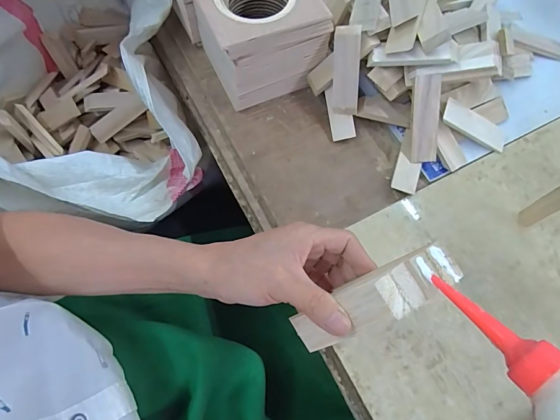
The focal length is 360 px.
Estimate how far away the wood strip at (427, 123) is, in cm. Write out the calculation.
Endpoints: (427, 74), (421, 162)
Real span ~ 10.4 cm
Span in pixels = sqrt((427 - 421)**2 + (162 - 74)**2) = 88 px
Distance = focal length * real span / span in pixels = 360 * 10.4 / 88 = 42.5 cm
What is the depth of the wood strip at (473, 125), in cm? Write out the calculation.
Endpoints: (445, 108), (504, 144)
Real span ~ 8.6 cm
Span in pixels = sqrt((504 - 445)**2 + (144 - 108)**2) = 69 px
Distance = focal length * real span / span in pixels = 360 * 8.6 / 69 = 44.9 cm
